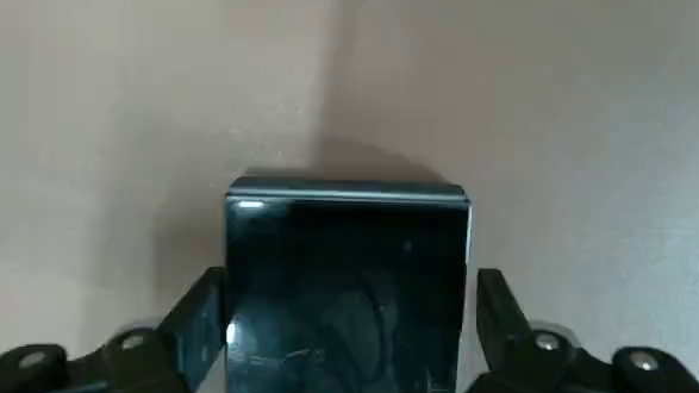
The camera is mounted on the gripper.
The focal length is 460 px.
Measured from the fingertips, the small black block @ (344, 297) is 2.1 centimetres away.
